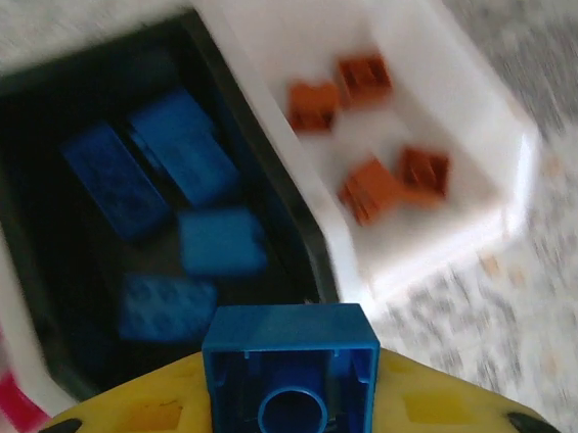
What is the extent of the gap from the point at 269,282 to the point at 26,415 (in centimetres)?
13.8

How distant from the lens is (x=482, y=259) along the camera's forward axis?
25.5cm

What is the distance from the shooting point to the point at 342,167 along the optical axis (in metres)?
0.264

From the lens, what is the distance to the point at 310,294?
0.201 meters

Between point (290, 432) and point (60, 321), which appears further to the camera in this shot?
point (60, 321)

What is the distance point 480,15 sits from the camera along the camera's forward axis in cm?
31.6

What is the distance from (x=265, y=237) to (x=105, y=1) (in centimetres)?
22.3

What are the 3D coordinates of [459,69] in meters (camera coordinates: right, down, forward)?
(0.089, -0.077, 0.210)

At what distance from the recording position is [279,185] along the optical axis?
0.578ft

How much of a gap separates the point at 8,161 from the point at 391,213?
8.25 inches

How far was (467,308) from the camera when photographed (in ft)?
0.802

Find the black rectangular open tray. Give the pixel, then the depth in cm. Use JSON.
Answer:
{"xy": [27, 134], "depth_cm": 20.7}

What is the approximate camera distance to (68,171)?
235 mm

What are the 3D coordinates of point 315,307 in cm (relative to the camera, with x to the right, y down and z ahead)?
(0.6, 2.0, 8.7)

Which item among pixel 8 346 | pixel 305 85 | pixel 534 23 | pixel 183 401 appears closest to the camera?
pixel 183 401

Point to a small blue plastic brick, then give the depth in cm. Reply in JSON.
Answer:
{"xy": [291, 389], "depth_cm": 7.4}

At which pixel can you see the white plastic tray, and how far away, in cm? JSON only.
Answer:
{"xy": [467, 113], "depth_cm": 21.7}

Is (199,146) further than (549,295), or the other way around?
(549,295)

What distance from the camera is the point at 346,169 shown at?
26.4 centimetres

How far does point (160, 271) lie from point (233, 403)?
16.4 centimetres
